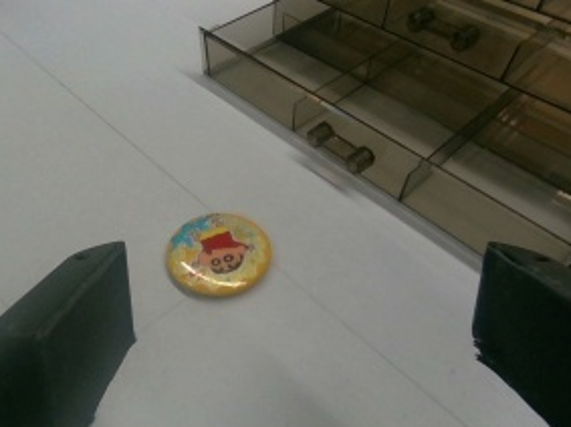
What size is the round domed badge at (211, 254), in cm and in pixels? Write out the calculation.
Actual size: about 4.3 cm
Edges: (168, 254), (271, 254)
Apparent size = 271 - 168 = 103 px
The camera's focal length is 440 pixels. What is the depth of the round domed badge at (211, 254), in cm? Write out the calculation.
Distance = focal length * actual size / apparent size = 440 * 4.3 / 103 = 18.4 cm
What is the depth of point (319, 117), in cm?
21.9
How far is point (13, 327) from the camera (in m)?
0.064
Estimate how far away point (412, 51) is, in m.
0.238
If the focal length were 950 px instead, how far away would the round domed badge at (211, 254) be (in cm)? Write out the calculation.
Distance = focal length * actual size / apparent size = 950 * 4.3 / 103 = 39.7 cm
